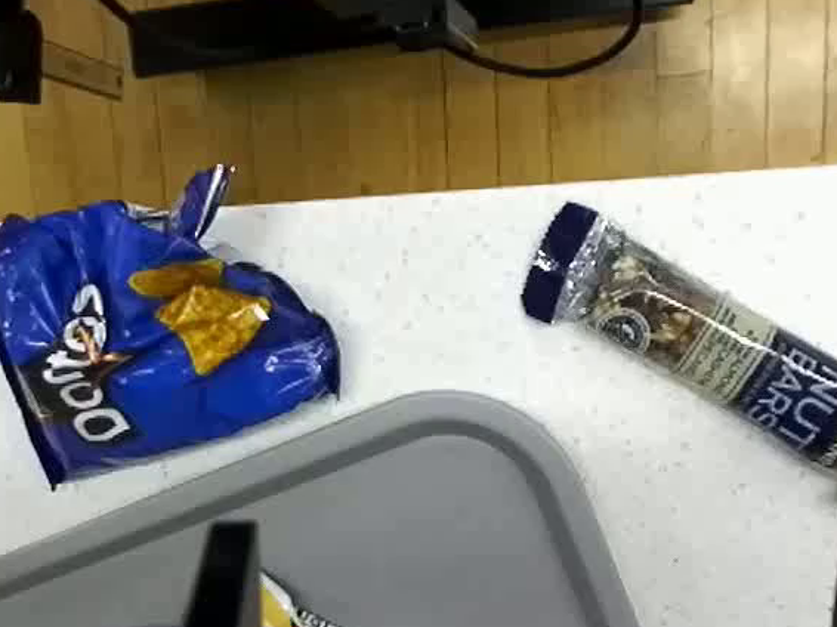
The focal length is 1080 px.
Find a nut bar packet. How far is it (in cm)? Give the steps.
Pixel: (728, 360)
Opposite edges: (710, 400), (758, 313)
Size in the image = sqrt((758 - 710)**2 + (400 - 313)**2) = 99 px
Actual size ~ 3.5 cm
Distance = focal length * actual size / size in the image = 1080 * 3.5 / 99 = 38.2 cm
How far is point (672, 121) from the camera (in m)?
1.185
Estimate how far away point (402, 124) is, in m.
1.242
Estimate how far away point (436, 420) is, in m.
0.422
